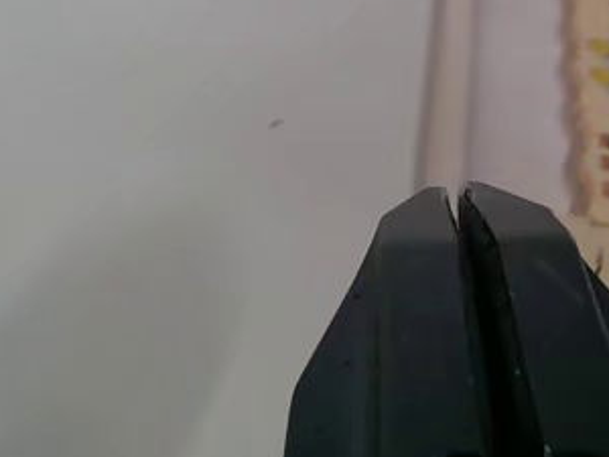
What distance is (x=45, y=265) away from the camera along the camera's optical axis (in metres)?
0.160

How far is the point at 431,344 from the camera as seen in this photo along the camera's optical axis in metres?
0.068

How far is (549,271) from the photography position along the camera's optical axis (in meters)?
0.074

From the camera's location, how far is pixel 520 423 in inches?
2.48

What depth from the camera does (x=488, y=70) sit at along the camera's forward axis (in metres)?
0.205

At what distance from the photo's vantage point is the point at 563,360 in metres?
0.065

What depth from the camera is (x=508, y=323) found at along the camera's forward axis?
69 millimetres

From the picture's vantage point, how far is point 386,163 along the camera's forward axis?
18.5 centimetres

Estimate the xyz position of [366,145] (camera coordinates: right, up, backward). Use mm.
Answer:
(15, 20, -187)

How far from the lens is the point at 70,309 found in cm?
15.6

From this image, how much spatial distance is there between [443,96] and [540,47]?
0.038 metres

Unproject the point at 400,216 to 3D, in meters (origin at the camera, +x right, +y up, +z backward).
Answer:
(0.011, 0.001, -0.089)

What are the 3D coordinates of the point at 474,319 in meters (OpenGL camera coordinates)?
(0.015, -0.008, -0.071)
